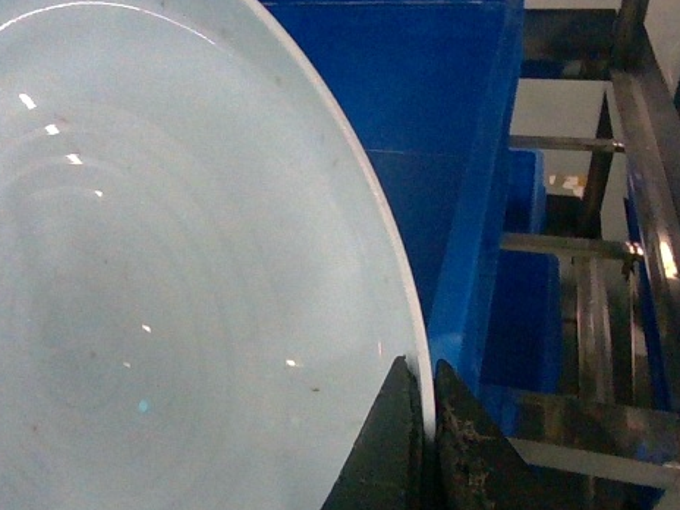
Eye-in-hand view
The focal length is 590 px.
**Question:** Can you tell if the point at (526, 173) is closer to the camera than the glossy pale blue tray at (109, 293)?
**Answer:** no

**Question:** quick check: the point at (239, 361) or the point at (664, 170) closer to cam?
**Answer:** the point at (239, 361)

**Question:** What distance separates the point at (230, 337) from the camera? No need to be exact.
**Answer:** 5 inches

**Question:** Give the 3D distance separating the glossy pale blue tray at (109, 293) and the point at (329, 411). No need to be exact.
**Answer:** 2 inches

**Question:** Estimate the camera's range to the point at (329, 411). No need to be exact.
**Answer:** 4 inches

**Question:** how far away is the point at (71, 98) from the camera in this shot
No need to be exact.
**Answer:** 5 inches

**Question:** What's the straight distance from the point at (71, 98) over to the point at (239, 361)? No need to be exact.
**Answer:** 3 inches

